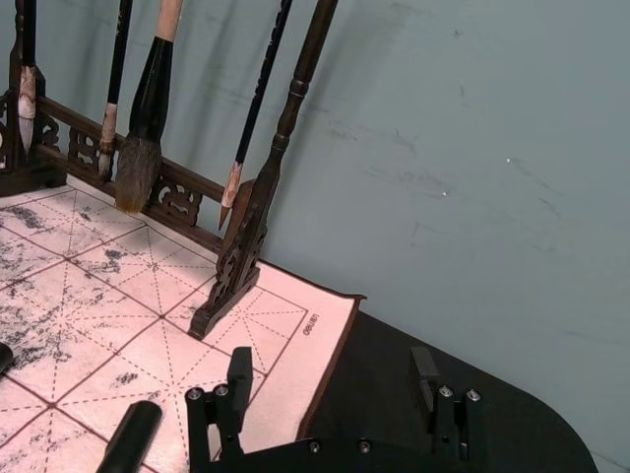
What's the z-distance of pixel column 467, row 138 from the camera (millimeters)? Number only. 341
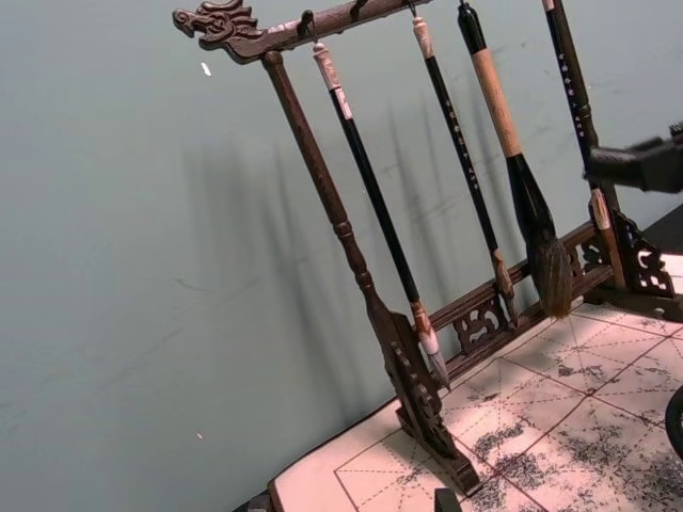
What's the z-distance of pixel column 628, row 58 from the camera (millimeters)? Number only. 550
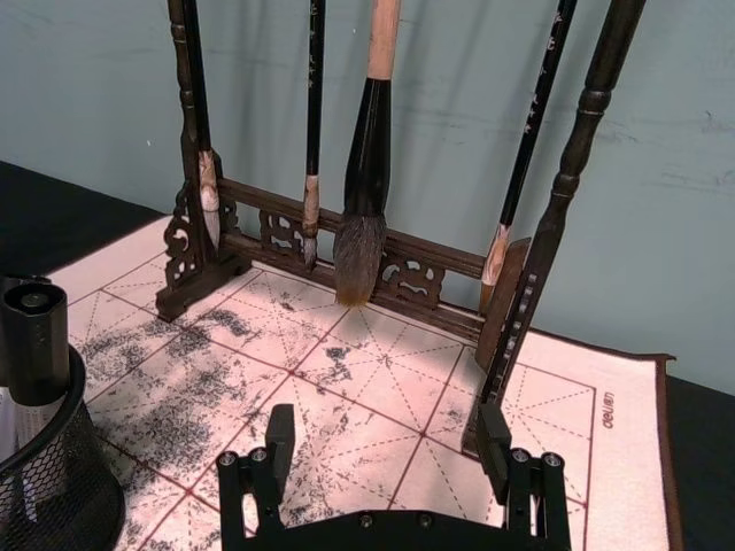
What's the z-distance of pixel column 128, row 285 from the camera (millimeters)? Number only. 379
